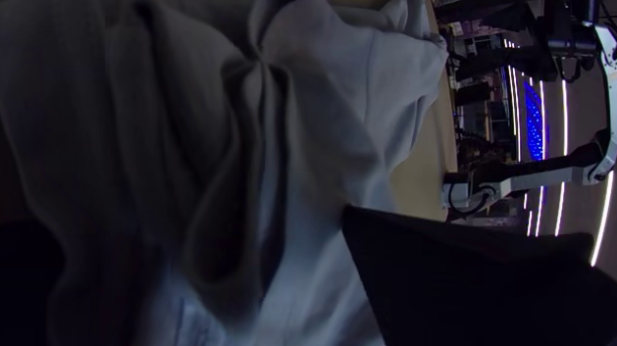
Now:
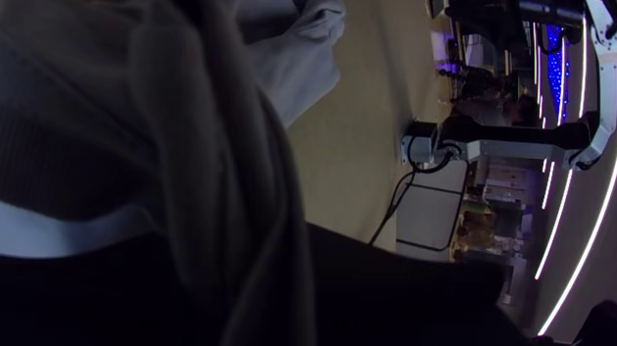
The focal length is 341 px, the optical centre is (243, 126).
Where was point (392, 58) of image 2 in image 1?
[436, 112]
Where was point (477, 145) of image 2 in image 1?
[508, 183]
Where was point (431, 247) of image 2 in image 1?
hidden
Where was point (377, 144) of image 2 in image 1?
[432, 188]
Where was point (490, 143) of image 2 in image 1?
[519, 179]
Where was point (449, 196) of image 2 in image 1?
hidden
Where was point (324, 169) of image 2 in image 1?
[412, 201]
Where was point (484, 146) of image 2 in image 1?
[514, 182]
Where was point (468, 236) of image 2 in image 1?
hidden
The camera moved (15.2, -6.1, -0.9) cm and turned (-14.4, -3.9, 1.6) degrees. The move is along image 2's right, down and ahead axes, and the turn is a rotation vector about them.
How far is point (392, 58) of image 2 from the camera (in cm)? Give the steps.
Match in image 1: (436, 112)
Lens distortion: too large to triangulate
Depth ≈ 54.6 cm
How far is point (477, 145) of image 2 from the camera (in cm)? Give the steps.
Match in image 1: (508, 183)
Lens distortion: too large to triangulate
Depth ≈ 51.2 cm
